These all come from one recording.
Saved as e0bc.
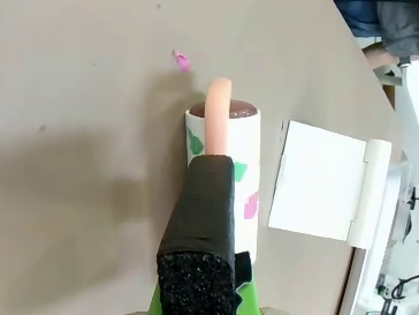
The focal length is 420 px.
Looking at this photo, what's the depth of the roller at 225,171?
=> 6.1 inches
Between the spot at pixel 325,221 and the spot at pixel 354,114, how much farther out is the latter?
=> 7.9 inches
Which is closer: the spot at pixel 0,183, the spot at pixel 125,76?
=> the spot at pixel 0,183
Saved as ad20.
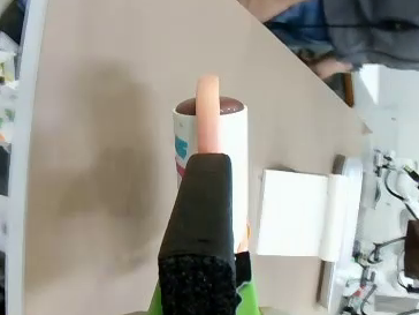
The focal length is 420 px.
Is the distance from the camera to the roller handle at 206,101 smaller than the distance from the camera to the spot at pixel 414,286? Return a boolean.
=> true
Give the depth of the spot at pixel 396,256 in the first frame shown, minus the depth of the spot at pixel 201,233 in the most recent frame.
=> 121.5 inches
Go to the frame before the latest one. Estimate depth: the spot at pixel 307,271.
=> 20.5 inches
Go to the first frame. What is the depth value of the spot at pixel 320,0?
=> 16.7 inches
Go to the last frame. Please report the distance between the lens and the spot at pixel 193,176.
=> 5.7 inches
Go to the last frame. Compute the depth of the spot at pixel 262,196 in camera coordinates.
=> 19.3 inches
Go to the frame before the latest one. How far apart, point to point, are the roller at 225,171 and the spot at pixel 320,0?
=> 13.4 inches
